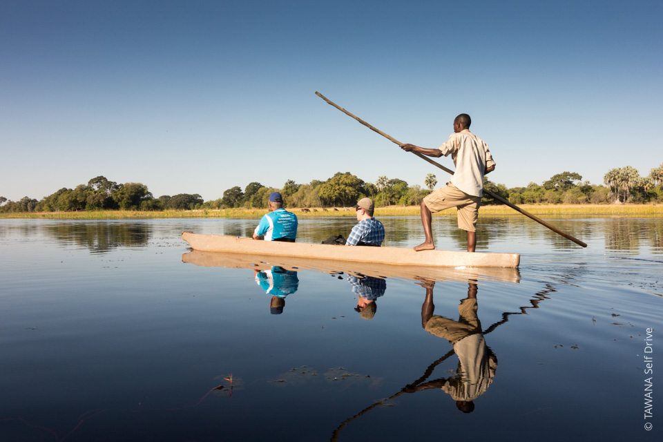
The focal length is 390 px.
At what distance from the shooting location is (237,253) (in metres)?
9.69

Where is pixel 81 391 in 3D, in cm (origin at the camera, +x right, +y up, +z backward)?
(-146, -100, -228)

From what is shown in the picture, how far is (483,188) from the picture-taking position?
22.9 feet

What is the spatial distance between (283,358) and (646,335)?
10.1ft

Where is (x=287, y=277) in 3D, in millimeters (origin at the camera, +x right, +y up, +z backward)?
(-723, -928, -6426)

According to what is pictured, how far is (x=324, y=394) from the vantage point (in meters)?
2.22

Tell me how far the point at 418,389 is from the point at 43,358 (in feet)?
8.63

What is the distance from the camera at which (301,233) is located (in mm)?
19219

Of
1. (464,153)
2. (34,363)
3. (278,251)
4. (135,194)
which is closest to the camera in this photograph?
(34,363)

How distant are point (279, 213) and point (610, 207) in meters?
47.8

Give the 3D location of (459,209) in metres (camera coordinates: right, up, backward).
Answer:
(2.33, 0.21, -7.10)

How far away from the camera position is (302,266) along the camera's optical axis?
7.63 metres

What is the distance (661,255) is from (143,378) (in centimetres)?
1060

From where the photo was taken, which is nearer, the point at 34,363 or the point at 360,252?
the point at 34,363

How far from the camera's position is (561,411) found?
80.2 inches

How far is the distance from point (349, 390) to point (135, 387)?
1.27 m

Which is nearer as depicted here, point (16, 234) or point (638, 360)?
point (638, 360)

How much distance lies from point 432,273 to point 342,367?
13.9ft

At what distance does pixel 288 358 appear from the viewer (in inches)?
109

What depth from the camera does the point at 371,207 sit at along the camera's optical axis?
736 cm

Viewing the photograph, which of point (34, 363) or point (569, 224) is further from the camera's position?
point (569, 224)

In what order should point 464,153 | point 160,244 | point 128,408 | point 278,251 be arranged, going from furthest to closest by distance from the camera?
1. point 160,244
2. point 278,251
3. point 464,153
4. point 128,408

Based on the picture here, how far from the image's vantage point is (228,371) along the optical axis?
255cm
